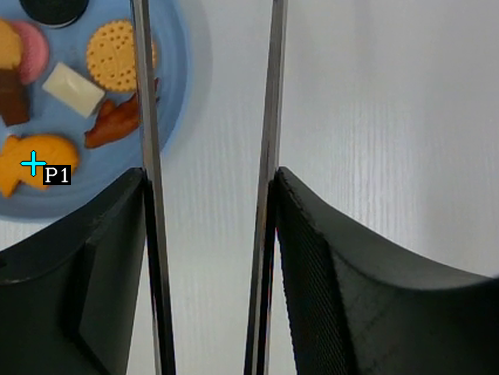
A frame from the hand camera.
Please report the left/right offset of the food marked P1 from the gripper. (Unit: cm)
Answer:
Seen from the wrist camera, the food marked P1 is offset from the fingertips by 11.3 cm to the left.
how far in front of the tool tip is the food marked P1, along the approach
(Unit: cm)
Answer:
Along where the gripper points, the separation between its tips and the food marked P1 is 8.7 cm.
